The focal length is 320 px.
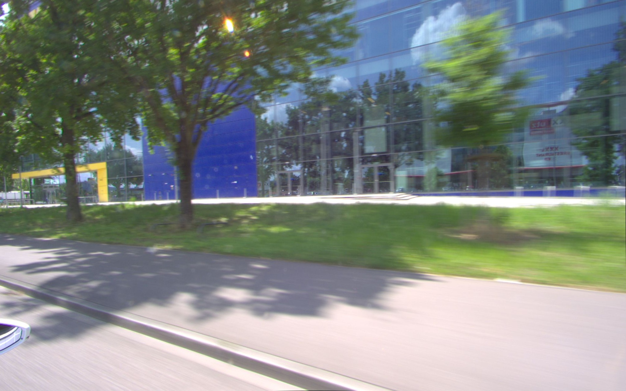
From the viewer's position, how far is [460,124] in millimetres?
7343

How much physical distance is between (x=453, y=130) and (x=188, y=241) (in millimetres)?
7419

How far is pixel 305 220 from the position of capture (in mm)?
10945

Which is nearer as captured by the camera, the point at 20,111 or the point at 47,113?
the point at 47,113

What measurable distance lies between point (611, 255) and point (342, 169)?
143 feet

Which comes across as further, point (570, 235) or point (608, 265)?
point (570, 235)

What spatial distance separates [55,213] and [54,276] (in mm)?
18331

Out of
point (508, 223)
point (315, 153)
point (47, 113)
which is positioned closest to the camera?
point (508, 223)

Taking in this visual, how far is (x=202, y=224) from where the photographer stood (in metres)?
11.5

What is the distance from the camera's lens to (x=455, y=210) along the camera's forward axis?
10522mm

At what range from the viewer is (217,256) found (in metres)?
7.25

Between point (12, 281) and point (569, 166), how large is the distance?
25.4 metres

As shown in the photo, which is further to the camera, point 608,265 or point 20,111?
point 20,111

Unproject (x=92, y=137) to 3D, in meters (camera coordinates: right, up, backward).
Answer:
(-12.39, 3.47, -17.92)

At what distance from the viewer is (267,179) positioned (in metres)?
52.3

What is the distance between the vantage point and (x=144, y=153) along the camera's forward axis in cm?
3822

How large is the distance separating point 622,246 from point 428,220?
4220mm

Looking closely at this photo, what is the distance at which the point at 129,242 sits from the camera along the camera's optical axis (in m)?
9.39

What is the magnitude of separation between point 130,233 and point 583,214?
1455cm

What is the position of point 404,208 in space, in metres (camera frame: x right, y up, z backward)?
(3.24, -0.24, -11.38)

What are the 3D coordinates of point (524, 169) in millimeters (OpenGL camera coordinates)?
(13600, 1965, -20635)

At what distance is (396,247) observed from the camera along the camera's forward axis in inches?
242

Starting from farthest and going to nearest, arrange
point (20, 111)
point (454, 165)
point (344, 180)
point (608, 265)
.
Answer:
1. point (344, 180)
2. point (454, 165)
3. point (20, 111)
4. point (608, 265)
